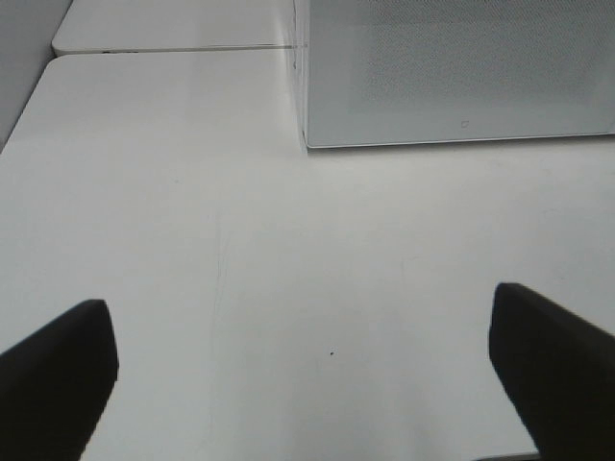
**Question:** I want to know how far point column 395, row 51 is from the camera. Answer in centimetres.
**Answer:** 45.0 centimetres

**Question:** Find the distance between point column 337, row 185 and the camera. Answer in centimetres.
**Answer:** 52.1 centimetres

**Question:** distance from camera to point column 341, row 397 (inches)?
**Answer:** 14.5 inches

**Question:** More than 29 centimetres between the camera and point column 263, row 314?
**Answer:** Yes

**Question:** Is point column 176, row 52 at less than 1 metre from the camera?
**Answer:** Yes

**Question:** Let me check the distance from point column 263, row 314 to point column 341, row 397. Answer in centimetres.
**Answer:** 9.6 centimetres

